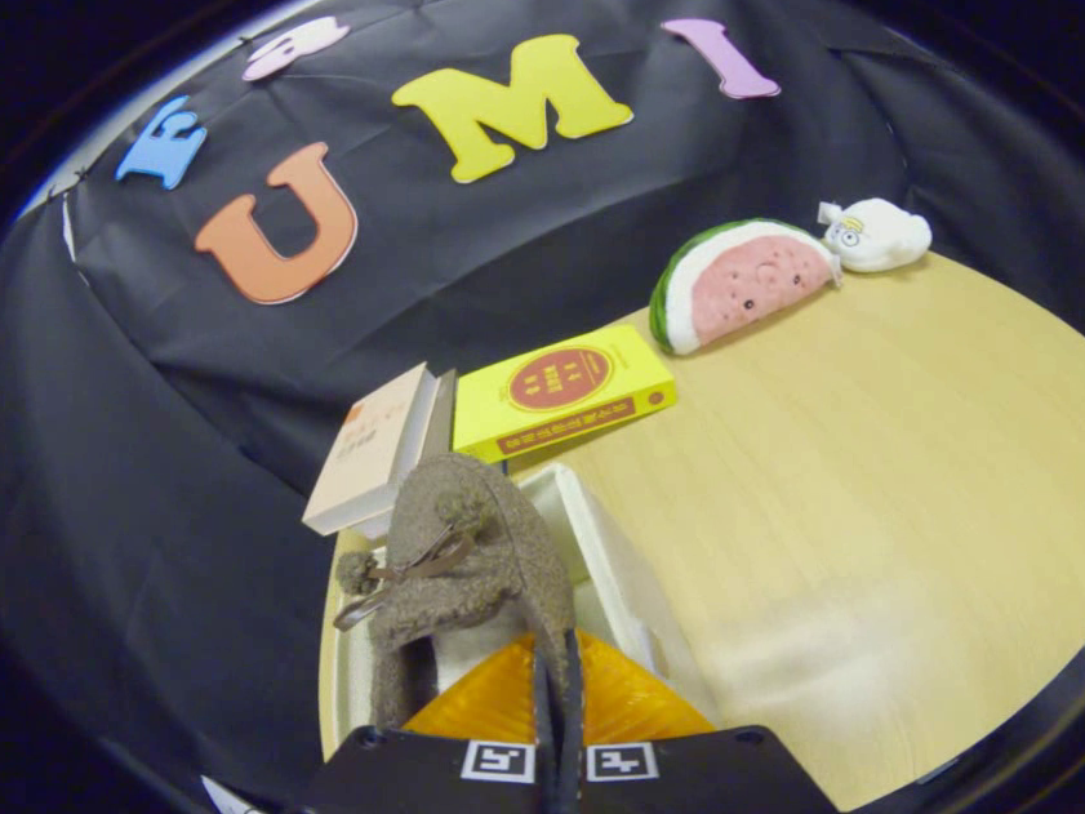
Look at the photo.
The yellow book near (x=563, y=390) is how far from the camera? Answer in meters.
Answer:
0.489 m.
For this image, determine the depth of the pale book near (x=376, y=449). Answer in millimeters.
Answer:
478 mm.
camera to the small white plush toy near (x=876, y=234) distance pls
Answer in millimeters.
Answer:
414 mm.
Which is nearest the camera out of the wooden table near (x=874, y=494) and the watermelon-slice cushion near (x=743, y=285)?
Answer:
The wooden table.
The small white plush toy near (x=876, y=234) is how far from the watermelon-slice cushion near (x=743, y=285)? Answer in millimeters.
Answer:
284 mm.
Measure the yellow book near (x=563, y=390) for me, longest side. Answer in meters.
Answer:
0.270 m.
